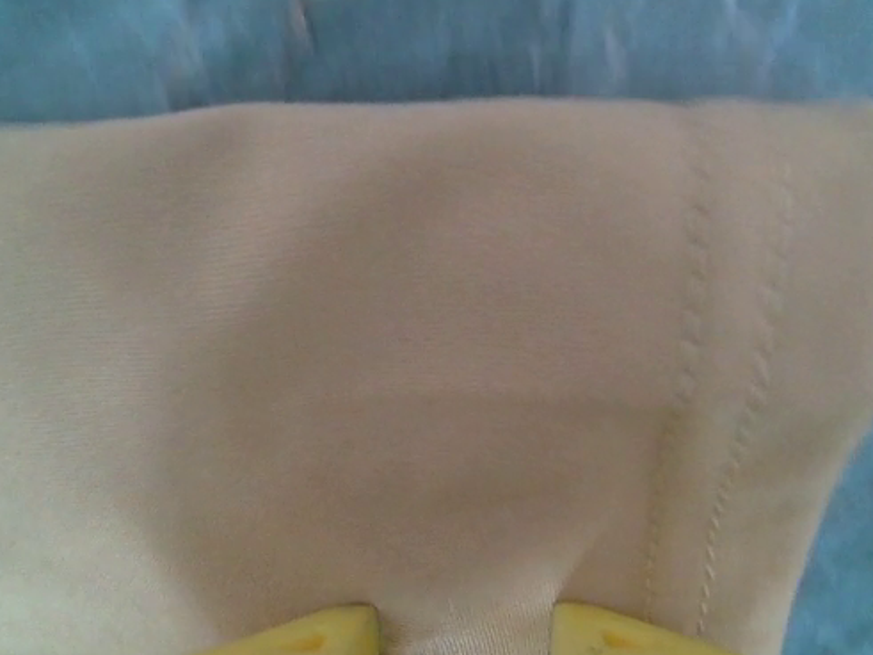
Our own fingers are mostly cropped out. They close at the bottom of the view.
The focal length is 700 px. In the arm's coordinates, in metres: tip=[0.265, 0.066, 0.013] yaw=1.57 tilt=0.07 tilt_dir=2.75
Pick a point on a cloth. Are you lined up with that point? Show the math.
Cloth: pixel (457, 365)
Going straight down, the gripper lands at: (465, 635)
Gap right in the image ≈ -0.001 m
Gap up in the image ≈ 0.040 m
Image right, in the arm's axes = (cos(yaw), sin(yaw)) = (cos(1.57), sin(1.57)) = (0.001, 1.000)
Image up, in the arm's axes = (-sin(yaw), cos(yaw)) = (-1.000, 0.001)
Move = gap right × image right + gap up × image up = -0.001 × (0.001, 1.000) + 0.040 × (-1.000, 0.001) = (-0.040, -0.001) m
New position = tip + move = (0.265, 0.066) + (-0.040, -0.001) = (0.225, 0.065) m
Distance to move = √((-0.040)² + (-0.001)²) = 0.040 m
Lined up (within 0.02 m)? 0.040 ≥ 0.02, so no
